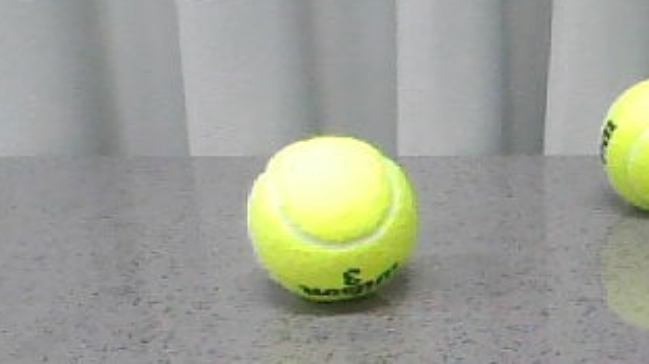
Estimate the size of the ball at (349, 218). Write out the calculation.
Physical size: about 6.8 cm
Edge pixels: (248, 218), (417, 218)
Apparent size = 417 - 248 = 169 px
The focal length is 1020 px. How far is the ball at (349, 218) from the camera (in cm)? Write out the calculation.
Depth = focal length * physical size / apparent size = 1020 * 6.8 / 169 = 41.0 cm
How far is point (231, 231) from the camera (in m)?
0.54
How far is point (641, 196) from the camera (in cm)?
52.8
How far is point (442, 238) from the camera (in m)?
0.52
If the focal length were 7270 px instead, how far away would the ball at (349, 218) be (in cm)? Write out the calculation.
Depth = focal length * physical size / apparent size = 7270 * 6.8 / 169 = 292.5 cm
